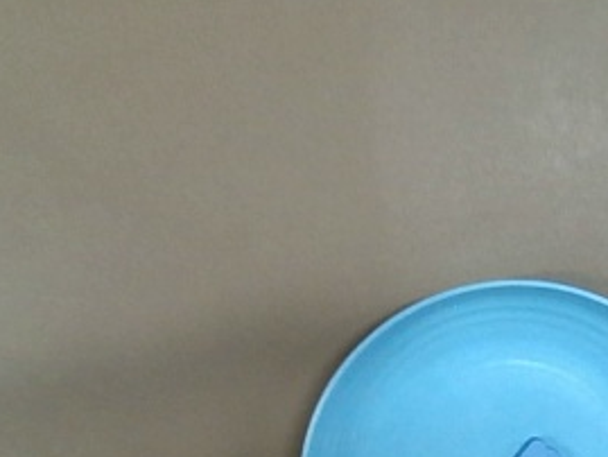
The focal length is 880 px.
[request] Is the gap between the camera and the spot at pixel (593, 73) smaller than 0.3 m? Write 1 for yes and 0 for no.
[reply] 0
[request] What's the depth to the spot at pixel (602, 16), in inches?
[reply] Approximately 15.8 in.
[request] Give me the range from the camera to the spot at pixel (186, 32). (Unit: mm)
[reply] Depth: 434 mm.
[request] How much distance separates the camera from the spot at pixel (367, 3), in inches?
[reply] Somewhere near 16.5 in.
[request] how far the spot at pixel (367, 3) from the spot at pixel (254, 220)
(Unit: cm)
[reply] Straight line: 11.3 cm.
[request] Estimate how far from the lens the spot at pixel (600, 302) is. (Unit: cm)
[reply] Estimated at 37.3 cm.
